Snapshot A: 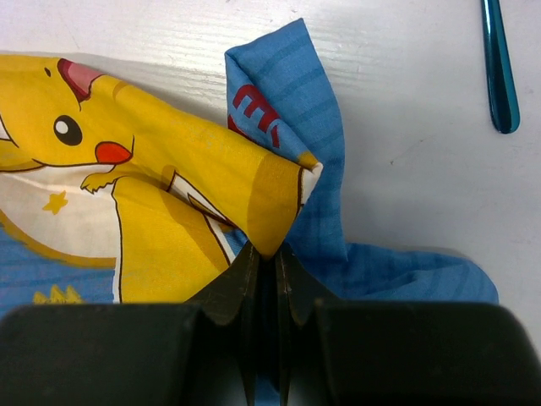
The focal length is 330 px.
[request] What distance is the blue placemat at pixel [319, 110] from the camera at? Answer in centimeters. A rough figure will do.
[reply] 13
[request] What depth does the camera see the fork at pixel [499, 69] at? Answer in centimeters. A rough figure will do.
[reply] 14
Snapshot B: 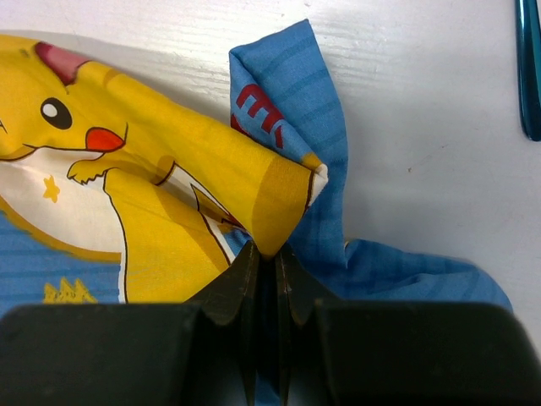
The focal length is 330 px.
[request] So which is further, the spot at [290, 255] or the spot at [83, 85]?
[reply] spot at [83, 85]
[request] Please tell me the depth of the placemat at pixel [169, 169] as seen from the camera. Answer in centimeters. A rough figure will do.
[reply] 16
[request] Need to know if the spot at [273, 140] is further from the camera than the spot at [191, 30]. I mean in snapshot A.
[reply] No
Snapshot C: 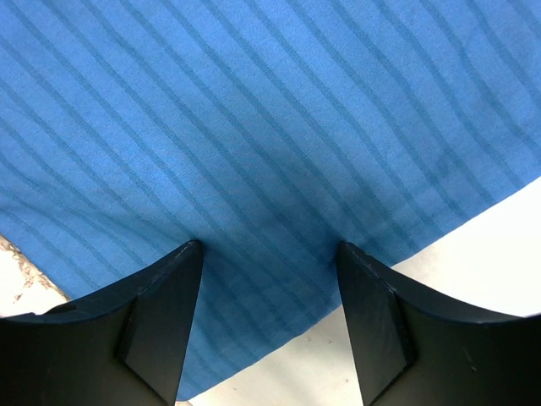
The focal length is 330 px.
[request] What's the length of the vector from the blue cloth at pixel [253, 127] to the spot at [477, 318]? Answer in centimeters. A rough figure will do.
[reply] 10
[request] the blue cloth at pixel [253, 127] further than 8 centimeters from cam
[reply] Yes
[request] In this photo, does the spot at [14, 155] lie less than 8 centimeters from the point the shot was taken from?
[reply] No
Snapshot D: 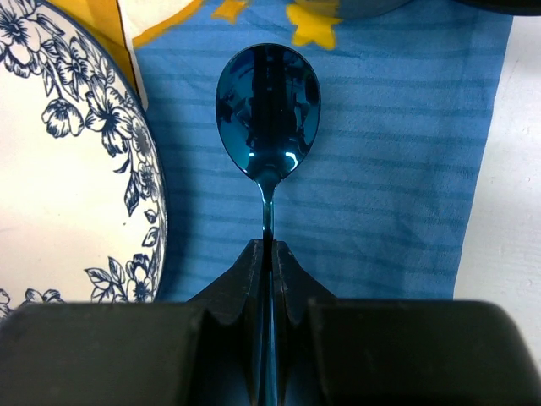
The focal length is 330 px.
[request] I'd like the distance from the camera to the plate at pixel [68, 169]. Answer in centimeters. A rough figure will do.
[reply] 18
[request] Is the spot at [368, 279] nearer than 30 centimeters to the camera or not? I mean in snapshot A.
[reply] Yes
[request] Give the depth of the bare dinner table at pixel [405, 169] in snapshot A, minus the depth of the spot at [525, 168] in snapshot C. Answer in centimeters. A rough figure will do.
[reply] 4
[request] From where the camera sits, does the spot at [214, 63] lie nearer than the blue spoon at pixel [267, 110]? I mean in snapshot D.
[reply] No
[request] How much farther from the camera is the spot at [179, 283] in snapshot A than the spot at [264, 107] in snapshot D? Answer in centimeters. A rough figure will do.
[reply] 4
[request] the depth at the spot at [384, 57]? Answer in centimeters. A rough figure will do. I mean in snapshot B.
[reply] 15
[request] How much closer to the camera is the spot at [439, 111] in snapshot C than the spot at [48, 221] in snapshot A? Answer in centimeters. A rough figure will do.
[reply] 6
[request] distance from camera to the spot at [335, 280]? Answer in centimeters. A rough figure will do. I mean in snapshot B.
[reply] 15
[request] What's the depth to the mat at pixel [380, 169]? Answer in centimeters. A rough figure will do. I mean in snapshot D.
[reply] 15
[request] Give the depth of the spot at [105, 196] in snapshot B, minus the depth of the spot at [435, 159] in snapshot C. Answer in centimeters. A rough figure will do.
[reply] 4
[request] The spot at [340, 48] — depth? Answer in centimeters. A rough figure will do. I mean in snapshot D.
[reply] 14
